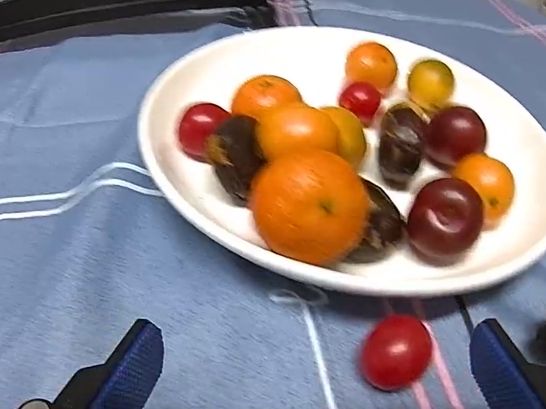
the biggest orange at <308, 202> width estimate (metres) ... 0.043
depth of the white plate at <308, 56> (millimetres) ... 317
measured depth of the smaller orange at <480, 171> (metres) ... 0.205
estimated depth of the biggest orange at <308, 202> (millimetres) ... 147
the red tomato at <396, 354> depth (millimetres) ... 150
